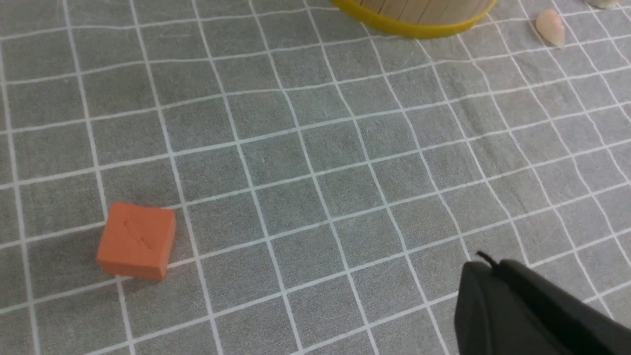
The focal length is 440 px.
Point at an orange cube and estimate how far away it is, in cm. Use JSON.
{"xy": [136, 240], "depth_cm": 25.8}
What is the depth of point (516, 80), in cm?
44.9
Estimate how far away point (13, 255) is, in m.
0.27
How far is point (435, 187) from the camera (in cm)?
36.7
